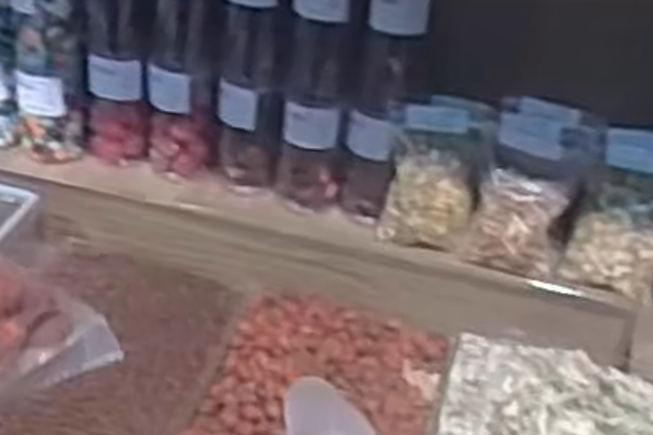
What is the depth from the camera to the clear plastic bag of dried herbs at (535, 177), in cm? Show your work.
Edges: (554, 104), (506, 272)
Physical span across the line of sight: about 16.1 cm
Apparent span = sqrt((554 - 506)^2 + (272 - 104)^2) = 175 px
Focal length: about 1100 px
Depth = focal length * physical span / apparent span = 1100 * 16.1 / 175 = 101.2 cm
